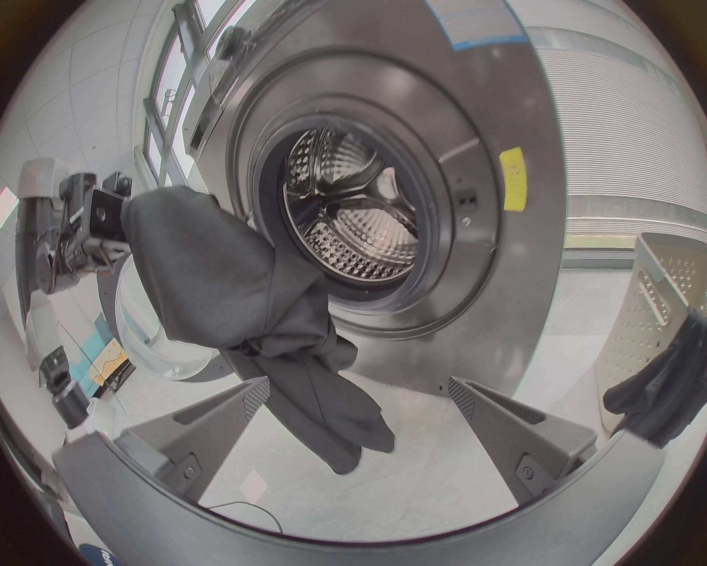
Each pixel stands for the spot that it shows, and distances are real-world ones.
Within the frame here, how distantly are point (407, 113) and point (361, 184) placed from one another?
37.3 cm

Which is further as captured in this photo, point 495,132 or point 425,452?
point 425,452

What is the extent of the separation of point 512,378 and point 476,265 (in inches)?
9.79

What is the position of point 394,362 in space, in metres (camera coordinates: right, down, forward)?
(0.090, 0.177, 0.402)

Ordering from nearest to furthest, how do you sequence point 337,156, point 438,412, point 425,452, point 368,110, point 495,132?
point 495,132 → point 368,110 → point 425,452 → point 438,412 → point 337,156

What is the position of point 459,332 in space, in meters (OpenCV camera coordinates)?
(0.157, 0.075, 0.259)

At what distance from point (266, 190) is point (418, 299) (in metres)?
0.316

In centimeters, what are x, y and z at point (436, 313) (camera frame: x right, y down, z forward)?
(12.0, 4.4, 26.4)

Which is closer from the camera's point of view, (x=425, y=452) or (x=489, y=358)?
(x=489, y=358)

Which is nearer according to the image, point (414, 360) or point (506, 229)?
point (506, 229)

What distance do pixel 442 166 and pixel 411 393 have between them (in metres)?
0.519

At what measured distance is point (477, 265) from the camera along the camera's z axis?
0.632 feet

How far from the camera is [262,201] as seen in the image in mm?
312

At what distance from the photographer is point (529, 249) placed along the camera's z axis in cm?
14.8

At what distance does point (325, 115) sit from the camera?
0.546ft

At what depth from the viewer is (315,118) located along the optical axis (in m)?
0.172

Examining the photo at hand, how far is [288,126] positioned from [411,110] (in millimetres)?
152

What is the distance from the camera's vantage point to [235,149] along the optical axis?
9.91 inches

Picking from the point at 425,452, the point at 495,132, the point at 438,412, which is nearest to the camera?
the point at 495,132

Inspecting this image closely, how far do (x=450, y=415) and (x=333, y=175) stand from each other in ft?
2.376

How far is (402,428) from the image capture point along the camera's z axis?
0.396m

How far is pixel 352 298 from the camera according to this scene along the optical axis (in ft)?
1.205

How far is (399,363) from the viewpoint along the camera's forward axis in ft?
1.298
